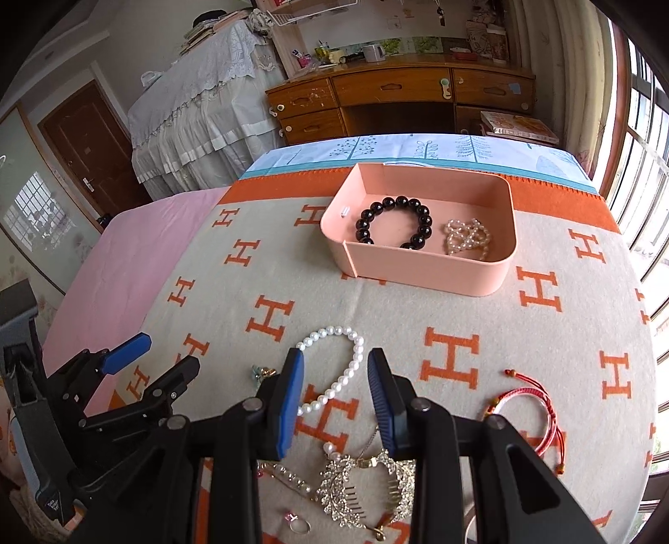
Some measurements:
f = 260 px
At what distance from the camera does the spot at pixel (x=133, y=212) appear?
45.4 in, roughly.

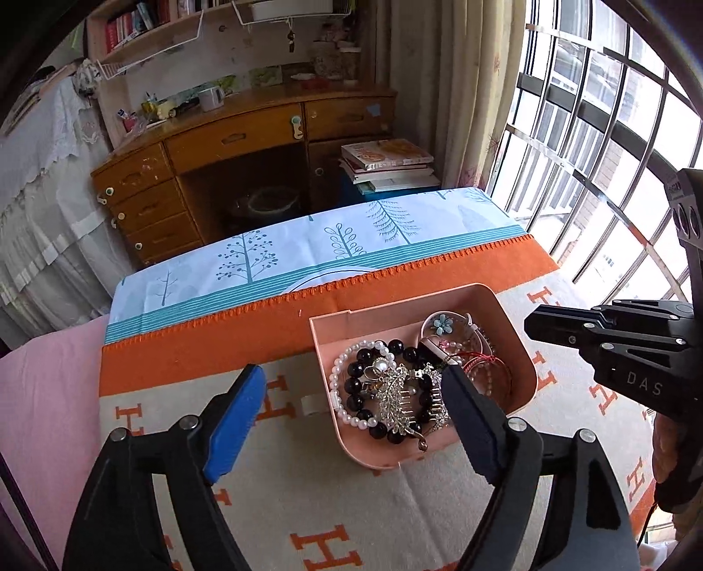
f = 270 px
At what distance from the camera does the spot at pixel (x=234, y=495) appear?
6.8 in, roughly.

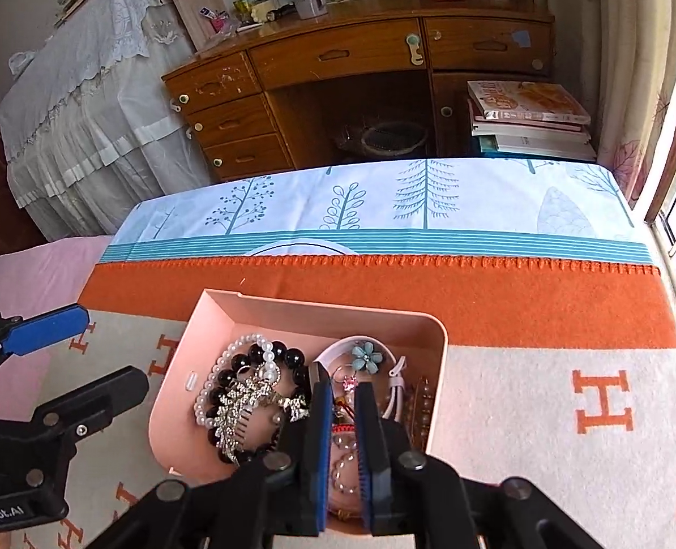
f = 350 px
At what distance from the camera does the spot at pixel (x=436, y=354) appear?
7.9 in, roughly.

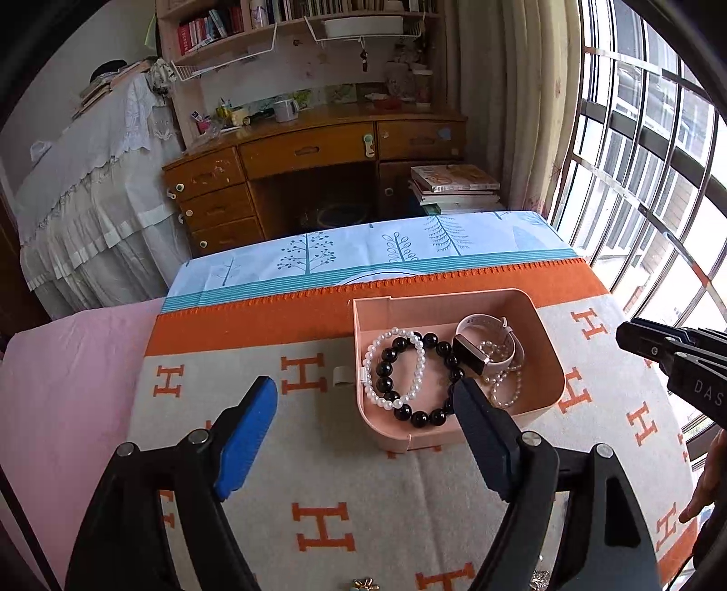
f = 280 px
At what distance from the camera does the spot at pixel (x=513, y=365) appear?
9.4 in, roughly.

